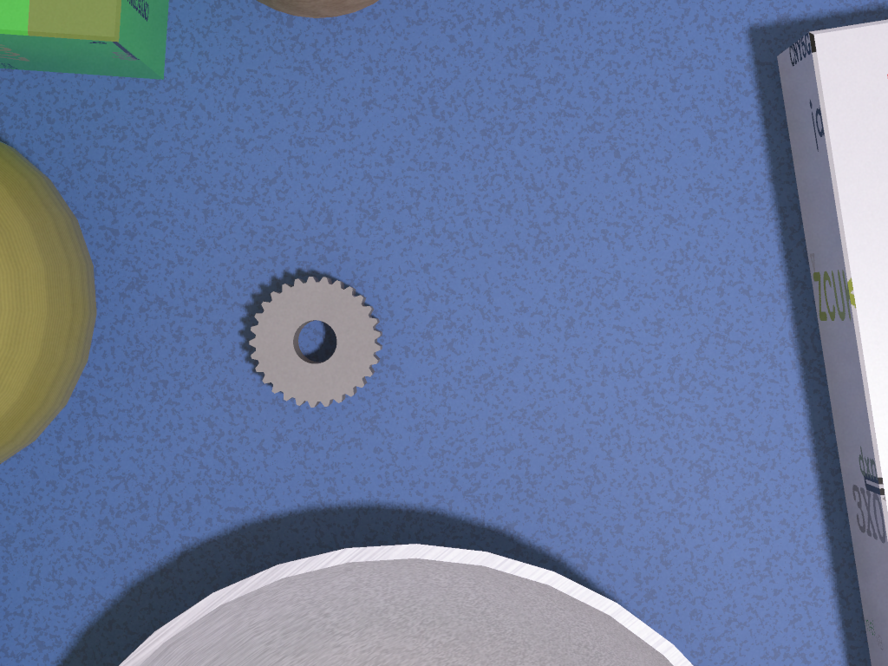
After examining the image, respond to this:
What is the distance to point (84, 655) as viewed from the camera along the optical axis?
40.8 cm

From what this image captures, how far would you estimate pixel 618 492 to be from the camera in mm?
407

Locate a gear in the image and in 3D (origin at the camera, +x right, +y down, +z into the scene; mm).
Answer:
(287,352), at (-35, 4, 393)

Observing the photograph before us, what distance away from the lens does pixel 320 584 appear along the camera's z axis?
0.377 m

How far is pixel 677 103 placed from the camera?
406 millimetres

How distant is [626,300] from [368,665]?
0.103m

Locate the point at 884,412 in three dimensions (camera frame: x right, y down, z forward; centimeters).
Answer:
(9.3, 1.7, 37.0)

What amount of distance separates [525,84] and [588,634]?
0.415 ft

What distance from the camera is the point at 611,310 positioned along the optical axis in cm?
40.7

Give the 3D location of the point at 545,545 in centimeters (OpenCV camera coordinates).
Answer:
(2.4, 4.9, 40.7)

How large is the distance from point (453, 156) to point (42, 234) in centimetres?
10.1

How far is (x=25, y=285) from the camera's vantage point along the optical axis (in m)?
0.346

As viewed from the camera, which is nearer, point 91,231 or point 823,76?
point 823,76

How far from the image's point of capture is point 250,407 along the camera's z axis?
1.336 feet

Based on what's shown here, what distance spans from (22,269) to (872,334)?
0.578ft

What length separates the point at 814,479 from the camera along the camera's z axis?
407 mm

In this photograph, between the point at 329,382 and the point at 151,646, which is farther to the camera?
the point at 329,382
